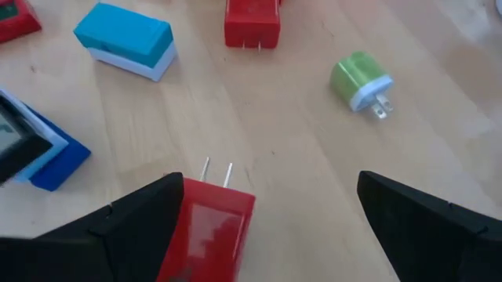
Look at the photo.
Which side of the blue block at (49, 177), right or left as the camera sees it, would you poke so that it slides farther from the red plug block at (252, 15)? Answer in JSON. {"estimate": "right"}
After rotating the image a quarter turn to the left, would the red plug block at (252, 15) sit above or below the teal block at (115, 30)? Answer in JSON. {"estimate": "above"}
